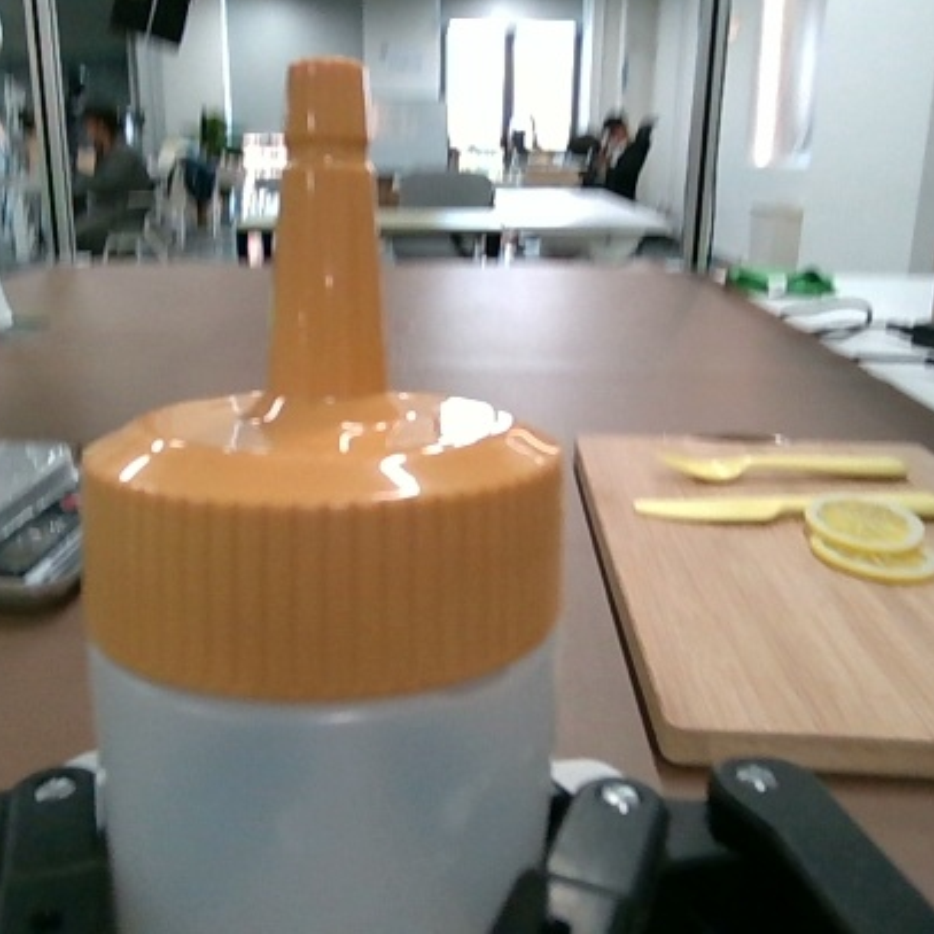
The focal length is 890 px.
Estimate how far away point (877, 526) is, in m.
0.46
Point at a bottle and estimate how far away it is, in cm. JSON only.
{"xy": [324, 542], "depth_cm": 7.7}
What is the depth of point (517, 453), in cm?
9.0
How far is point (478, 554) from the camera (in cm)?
8.2
